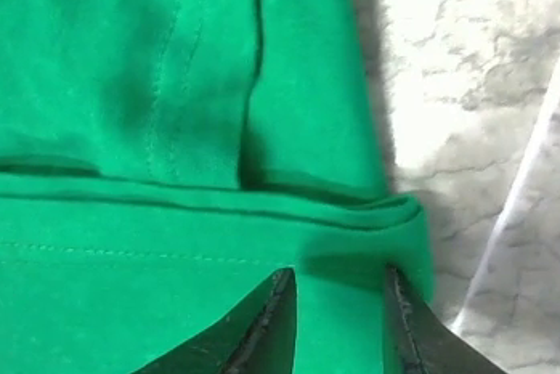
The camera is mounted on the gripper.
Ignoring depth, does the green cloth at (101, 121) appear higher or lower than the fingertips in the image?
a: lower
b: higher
b
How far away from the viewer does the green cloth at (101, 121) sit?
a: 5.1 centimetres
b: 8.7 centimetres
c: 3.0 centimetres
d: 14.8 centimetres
d
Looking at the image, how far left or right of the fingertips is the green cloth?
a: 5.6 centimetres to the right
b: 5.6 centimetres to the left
b
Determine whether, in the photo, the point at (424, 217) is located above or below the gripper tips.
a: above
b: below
a
